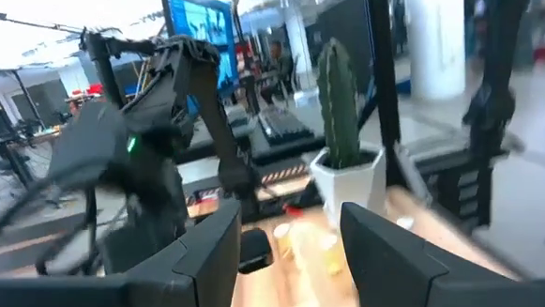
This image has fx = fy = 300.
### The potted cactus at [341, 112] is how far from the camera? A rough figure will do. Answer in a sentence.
Its depth is about 2ft.

